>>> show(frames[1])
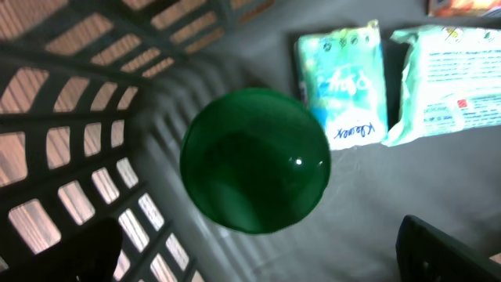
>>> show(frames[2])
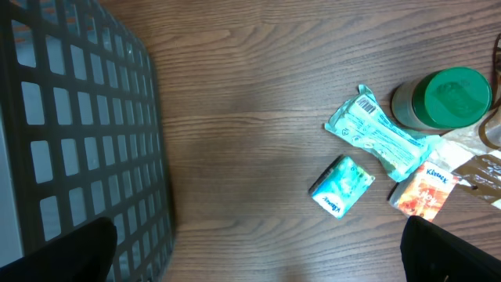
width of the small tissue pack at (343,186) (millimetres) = 75
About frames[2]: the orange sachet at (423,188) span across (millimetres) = 54
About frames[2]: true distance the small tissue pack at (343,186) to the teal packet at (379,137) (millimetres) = 78
